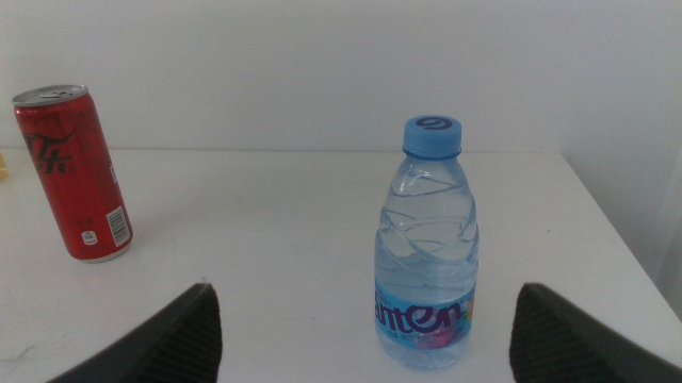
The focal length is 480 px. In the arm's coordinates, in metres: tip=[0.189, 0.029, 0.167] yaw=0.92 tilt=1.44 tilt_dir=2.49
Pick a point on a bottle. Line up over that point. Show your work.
Bottle: pixel (427, 233)
Spot straight below the gripper: below the picture
Offset right in the picture ≈ 0.039 m
Offset up in the picture ≈ 0.133 m
Picture right, in the arm's axes = (cos(yaw), sin(yaw)) = (cos(0.92), sin(0.92)) = (0.606, 0.796)
Picture up, in the arm's axes = (-sin(yaw), cos(yaw)) = (-0.796, 0.606)
Move = offset right * picture right + offset up * picture up = 0.039 * (0.606, 0.796) + 0.133 * (-0.796, 0.606) = (-0.082, 0.112) m
Target = tip + move = (0.189, 0.029) + (-0.082, 0.112) = (0.107, 0.141) m
Distance to move = sqrt((-0.082)^2 + 0.112^2) = 0.139 m
Lined up before moving (within 0.02 m)? 0.139 >= 0.02, so no
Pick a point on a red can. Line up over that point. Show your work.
Red can: pixel (55, 112)
Spot straight below the gripper: below the picture
Offset right in the picture ≈ -0.225 m
Offset up in the picture ≈ 0.265 m
Picture right, in the arm's axes = (cos(yaw), sin(yaw)) = (cos(0.92), sin(0.92)) = (0.606, 0.796)
Picture up, in the arm's axes = (-sin(yaw), cos(yaw)) = (-0.796, 0.606)
Move = offset right * picture right + offset up * picture up = -0.225 * (0.606, 0.796) + 0.265 * (-0.796, 0.606) = (-0.347, -0.019) m
Target = tip + move = (0.189, 0.029) + (-0.347, -0.019) = (-0.158, 0.010) m
Distance to move = sqrt((-0.347)^2 + (-0.019)^2) = 0.348 m
Lined up before moving (within 0.02 m)? 0.348 >= 0.02, so no
